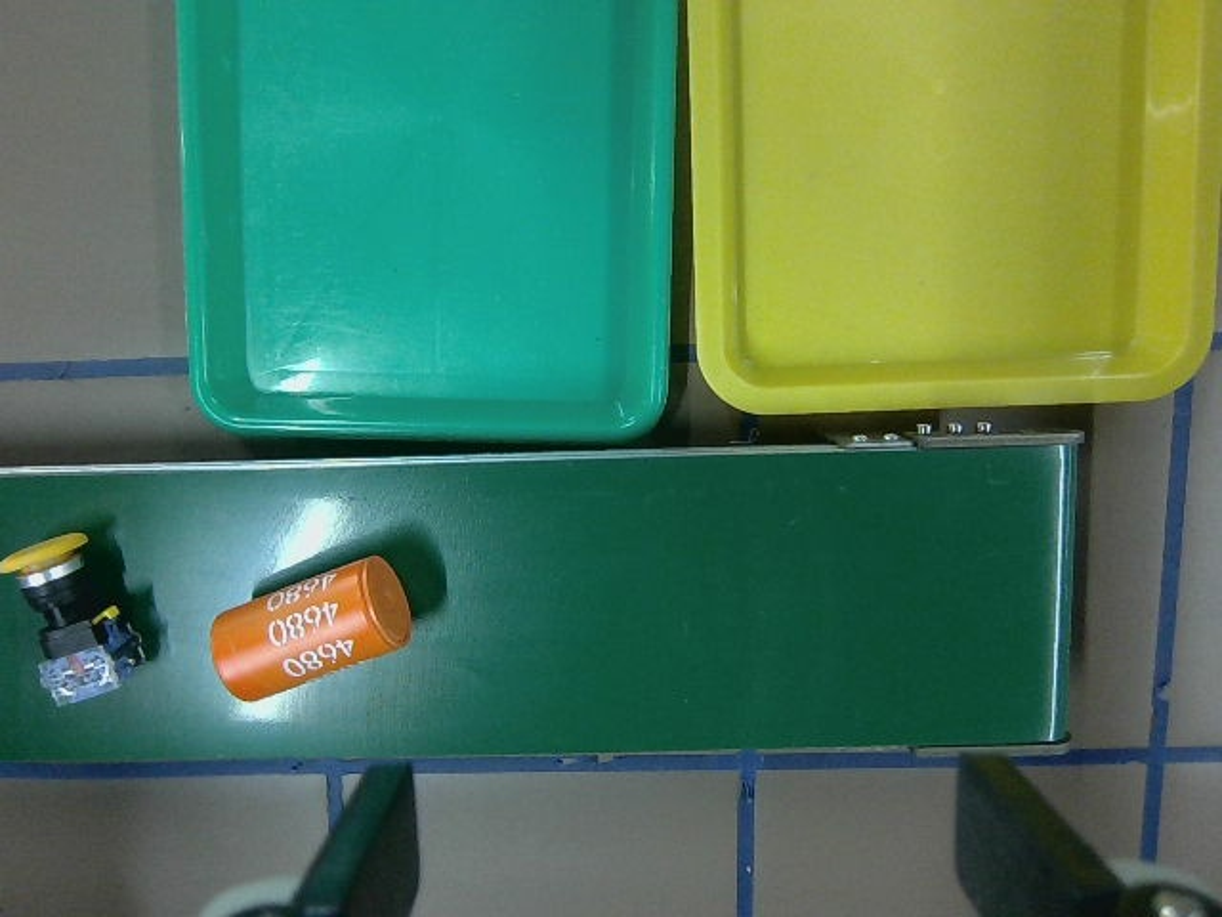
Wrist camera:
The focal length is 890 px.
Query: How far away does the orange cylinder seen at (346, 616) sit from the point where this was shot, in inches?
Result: Around 16.0 inches
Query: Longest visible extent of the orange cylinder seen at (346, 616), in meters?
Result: Around 0.092 meters
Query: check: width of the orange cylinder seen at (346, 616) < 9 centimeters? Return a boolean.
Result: True
